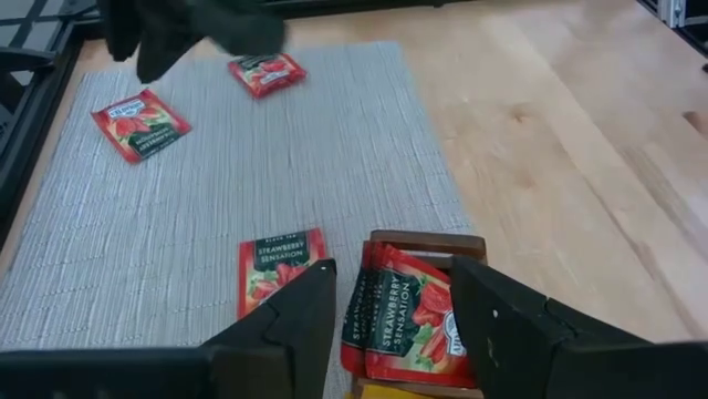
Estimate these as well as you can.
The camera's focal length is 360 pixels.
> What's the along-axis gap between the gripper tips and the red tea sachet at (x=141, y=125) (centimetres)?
Around 25.2 cm
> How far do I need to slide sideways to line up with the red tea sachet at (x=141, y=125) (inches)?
8.7 in left
